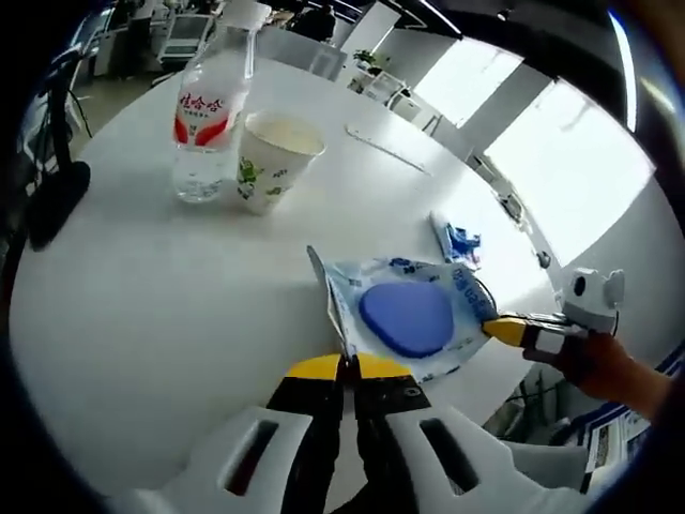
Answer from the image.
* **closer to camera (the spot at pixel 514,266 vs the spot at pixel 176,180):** The spot at pixel 176,180
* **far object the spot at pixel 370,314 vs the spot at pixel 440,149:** The spot at pixel 440,149
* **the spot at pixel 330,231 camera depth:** 24 cm
